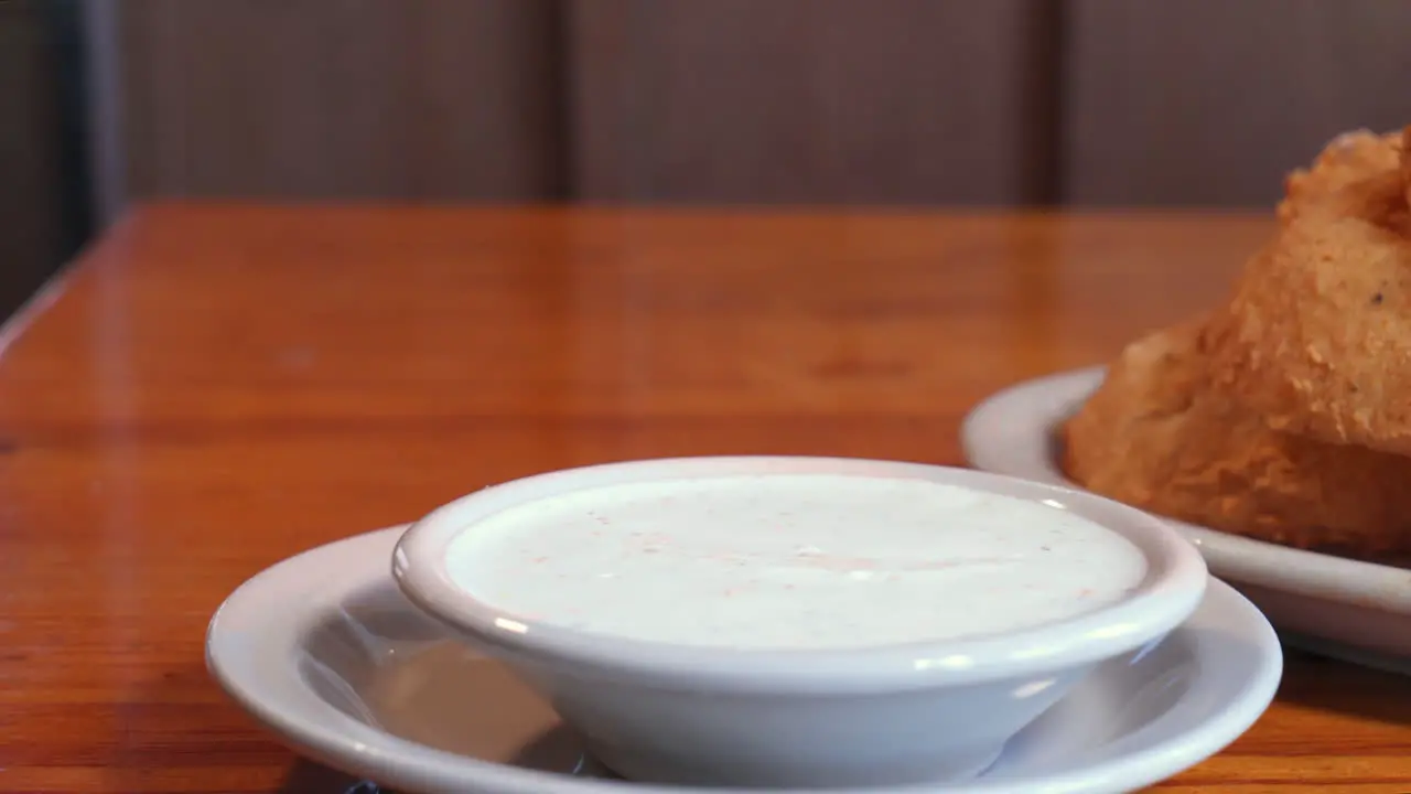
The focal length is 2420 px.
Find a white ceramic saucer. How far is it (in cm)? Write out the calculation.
Position in the image: (512, 739)
Opposite edges: (215, 672), (1256, 714)
Span in the image = √((1256 - 215)² + (714 - 672)²) = 1042 px
Real span ≈ 15.0 cm
Distance from the camera = focal length × real span / span in the image = 2420 × 15.0 / 1042 = 34.8 cm
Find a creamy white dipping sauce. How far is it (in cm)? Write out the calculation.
Position in the image: (792, 559)
Opposite edges: (448, 559), (1142, 566)
Span in the image = √((1142 - 448)² + (566 - 559)²) = 694 px
Real span ≈ 9.8 cm
Distance from the camera = focal length × real span / span in the image = 2420 × 9.8 / 694 = 34.2 cm
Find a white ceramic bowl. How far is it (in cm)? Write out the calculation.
Position in the image: (805, 688)
Opposite edges: (404, 592), (1183, 621)
Span in the image = √((1183 - 404)² + (621 - 592)²) = 780 px
Real span ≈ 10.0 cm
Distance from the camera = focal length × real span / span in the image = 2420 × 10.0 / 780 = 31.0 cm
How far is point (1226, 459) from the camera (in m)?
0.41
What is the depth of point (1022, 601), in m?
0.33
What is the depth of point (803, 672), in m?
0.30
